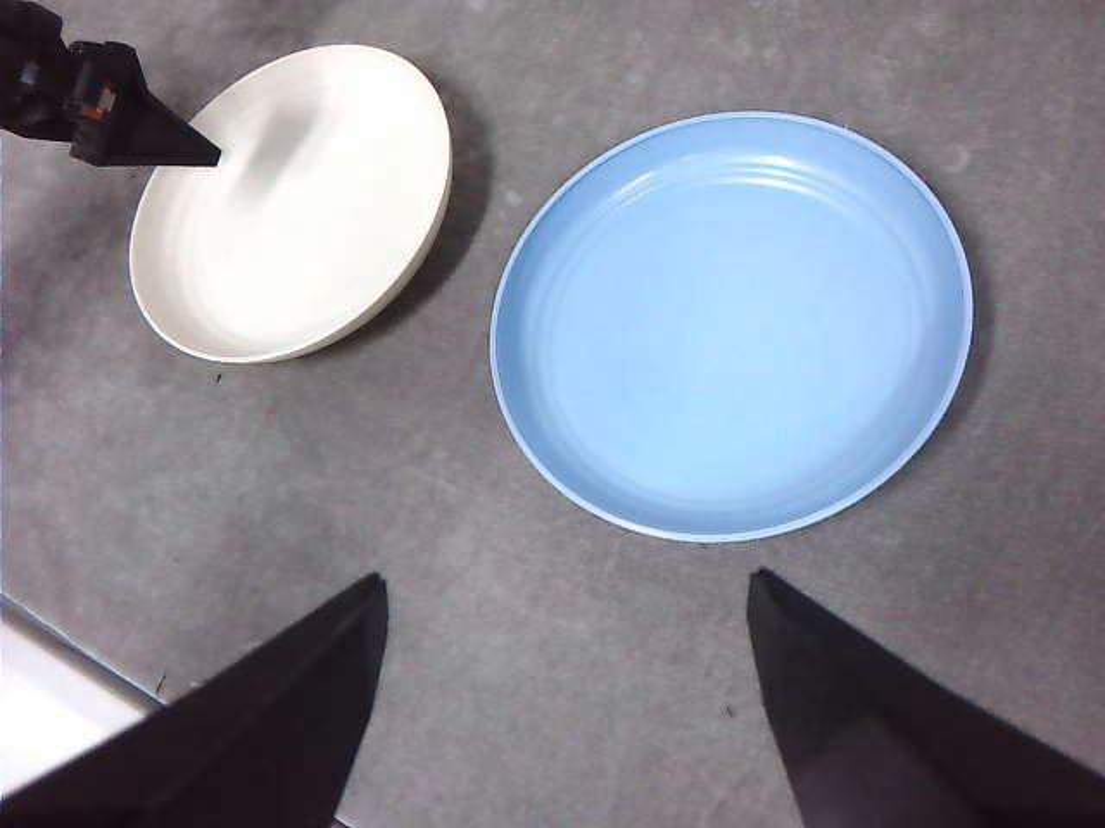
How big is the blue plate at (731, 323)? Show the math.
Actual span ≈ 20.0 cm
Opposite edges: (492, 326), (971, 326)
Span in the image = 971 - 492 = 479 px
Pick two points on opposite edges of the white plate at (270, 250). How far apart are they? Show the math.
Actual span ≈ 19.7 cm
Opposite edges: (165, 336), (424, 78)
Span in the image = √((424 - 165)² + (336 - 78)²) = 366 px
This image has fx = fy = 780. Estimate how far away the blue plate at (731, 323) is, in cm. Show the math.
Distance from the camera = focal length × actual span / span in the image = 780 × 20.0 / 479 = 32.6 cm
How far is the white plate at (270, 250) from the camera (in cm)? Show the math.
Distance from the camera = focal length × actual span / span in the image = 780 × 19.7 / 366 = 42.0 cm
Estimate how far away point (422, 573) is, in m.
0.355
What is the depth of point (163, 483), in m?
0.414
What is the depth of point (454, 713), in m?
0.328
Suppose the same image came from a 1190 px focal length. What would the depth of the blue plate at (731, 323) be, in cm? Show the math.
Distance from the camera = focal length × actual span / span in the image = 1190 × 20.0 / 479 = 49.7 cm
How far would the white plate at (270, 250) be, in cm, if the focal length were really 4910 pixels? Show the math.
Distance from the camera = focal length × actual span / span in the image = 4910 × 19.7 / 366 = 264.3 cm
